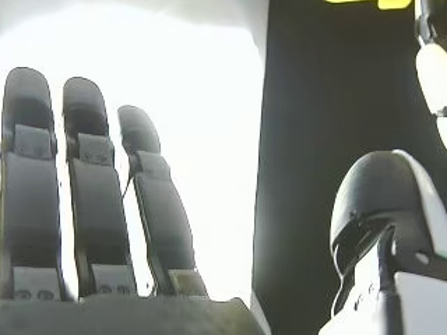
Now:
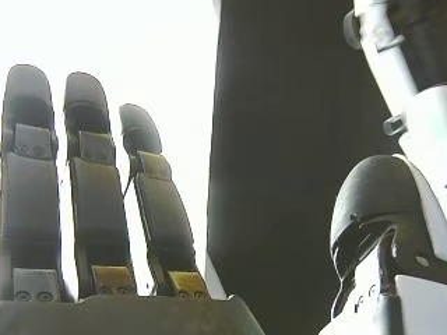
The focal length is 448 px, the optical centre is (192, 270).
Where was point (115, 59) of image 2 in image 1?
[168, 108]
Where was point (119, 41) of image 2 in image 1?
[172, 91]
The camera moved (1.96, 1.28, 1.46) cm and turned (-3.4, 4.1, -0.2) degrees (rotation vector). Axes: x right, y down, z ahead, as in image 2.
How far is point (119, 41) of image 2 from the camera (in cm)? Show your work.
Same point in image 1: (172, 91)
Lens distortion: too large to triangulate
Estimated depth ≈ 46.0 cm
